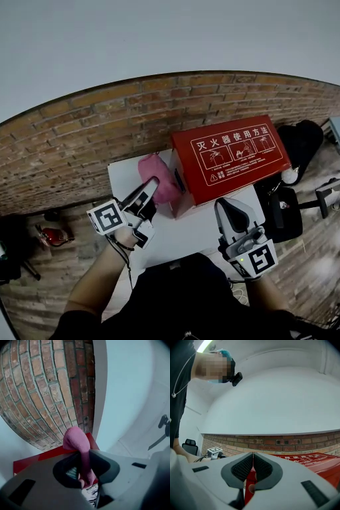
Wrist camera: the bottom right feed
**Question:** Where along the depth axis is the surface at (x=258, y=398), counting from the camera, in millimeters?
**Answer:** 539 millimeters

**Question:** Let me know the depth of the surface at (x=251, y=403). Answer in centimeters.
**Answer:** 55.0 centimeters

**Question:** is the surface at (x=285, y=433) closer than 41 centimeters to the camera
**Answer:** Yes

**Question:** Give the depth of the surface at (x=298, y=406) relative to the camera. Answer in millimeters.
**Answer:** 335 millimeters

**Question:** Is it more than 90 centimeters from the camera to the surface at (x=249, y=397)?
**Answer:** No

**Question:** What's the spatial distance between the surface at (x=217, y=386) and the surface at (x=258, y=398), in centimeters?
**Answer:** 209.5 centimeters

